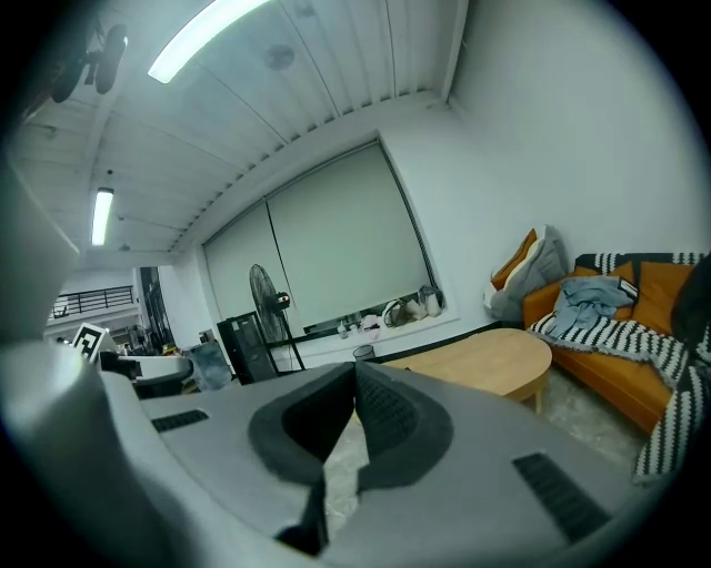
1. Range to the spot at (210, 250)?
2.52 m.
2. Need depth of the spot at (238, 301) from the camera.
2.40 m.
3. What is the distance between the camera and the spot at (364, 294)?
1.96 m.
